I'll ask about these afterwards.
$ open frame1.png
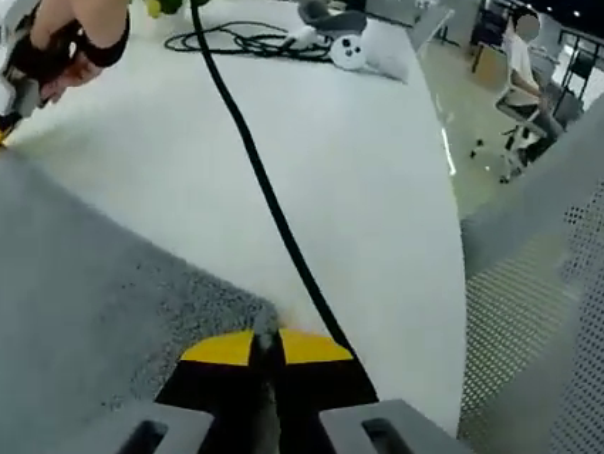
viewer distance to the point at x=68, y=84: 17.0 centimetres
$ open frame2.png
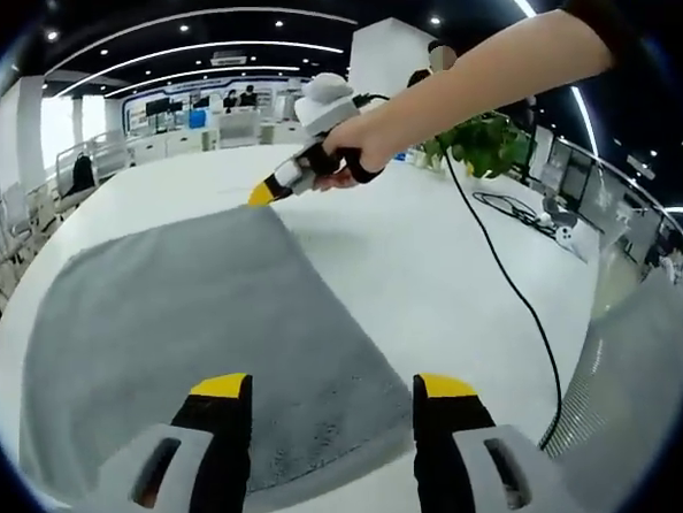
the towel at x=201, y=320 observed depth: 17.8 centimetres
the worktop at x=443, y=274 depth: 27.9 centimetres
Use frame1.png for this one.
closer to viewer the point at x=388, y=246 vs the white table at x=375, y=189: the point at x=388, y=246
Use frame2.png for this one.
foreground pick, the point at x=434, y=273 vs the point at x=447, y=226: the point at x=434, y=273
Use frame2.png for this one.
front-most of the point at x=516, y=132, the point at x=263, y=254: the point at x=263, y=254
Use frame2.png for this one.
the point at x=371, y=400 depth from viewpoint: 14.1 centimetres
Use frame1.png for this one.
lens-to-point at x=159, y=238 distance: 15.8 centimetres
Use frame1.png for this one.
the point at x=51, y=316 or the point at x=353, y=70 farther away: the point at x=353, y=70
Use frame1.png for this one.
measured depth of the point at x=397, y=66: 44.2 centimetres
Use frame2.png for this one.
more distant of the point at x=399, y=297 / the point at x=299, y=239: the point at x=299, y=239
